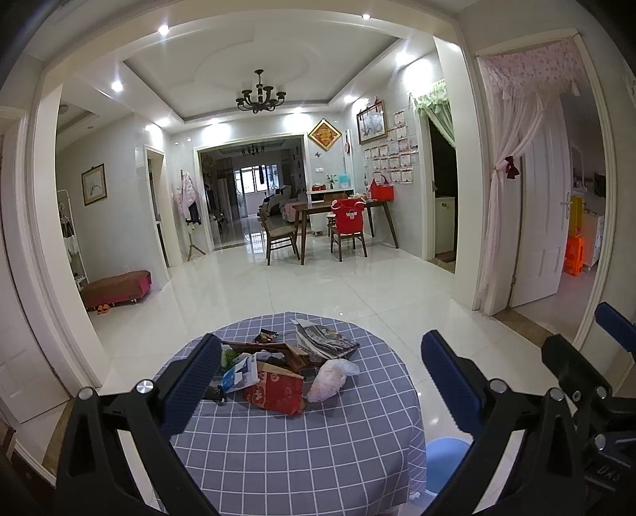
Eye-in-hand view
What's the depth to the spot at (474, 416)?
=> 0.064 metres
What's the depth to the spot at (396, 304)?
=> 2.006 metres
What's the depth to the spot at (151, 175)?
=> 3.216 metres
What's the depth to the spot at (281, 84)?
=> 2.911 metres
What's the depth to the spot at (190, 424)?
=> 0.327 metres
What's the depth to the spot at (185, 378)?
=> 0.078 metres
